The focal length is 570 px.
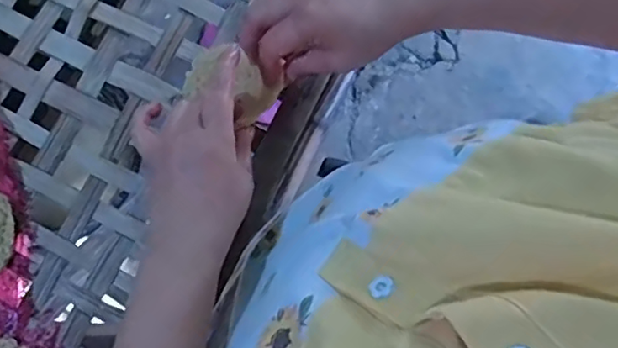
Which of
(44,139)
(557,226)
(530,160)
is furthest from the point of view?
(44,139)

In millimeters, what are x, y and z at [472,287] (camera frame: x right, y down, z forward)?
(69, 49, 269)

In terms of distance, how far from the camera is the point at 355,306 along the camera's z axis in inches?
11.50

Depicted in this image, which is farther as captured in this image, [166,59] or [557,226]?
[166,59]

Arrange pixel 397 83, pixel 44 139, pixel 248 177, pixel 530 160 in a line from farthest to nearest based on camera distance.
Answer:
1. pixel 397 83
2. pixel 44 139
3. pixel 248 177
4. pixel 530 160

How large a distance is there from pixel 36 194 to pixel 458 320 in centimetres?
32.5

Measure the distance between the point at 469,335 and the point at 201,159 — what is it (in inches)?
7.47

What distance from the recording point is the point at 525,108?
1453mm

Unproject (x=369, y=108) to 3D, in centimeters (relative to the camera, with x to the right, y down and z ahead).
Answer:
(14.2, -16.4, 143.4)

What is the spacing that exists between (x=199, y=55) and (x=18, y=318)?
0.242 m

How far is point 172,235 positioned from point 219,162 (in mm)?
56

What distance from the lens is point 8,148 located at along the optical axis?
0.419 metres

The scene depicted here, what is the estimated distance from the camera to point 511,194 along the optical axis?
0.282m

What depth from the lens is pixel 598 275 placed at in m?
0.237

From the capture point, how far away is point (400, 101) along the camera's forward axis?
1.438 meters

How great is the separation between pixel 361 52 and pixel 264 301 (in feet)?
0.583

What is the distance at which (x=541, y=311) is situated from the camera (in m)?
0.229

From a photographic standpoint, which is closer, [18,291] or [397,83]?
[18,291]

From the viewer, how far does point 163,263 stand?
35.7 centimetres

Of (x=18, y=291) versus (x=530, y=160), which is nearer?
(x=530, y=160)

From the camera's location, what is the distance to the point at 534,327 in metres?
0.228

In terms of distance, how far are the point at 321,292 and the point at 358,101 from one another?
116.6cm

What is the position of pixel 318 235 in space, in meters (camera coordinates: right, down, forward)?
(0.004, 0.035, 0.337)
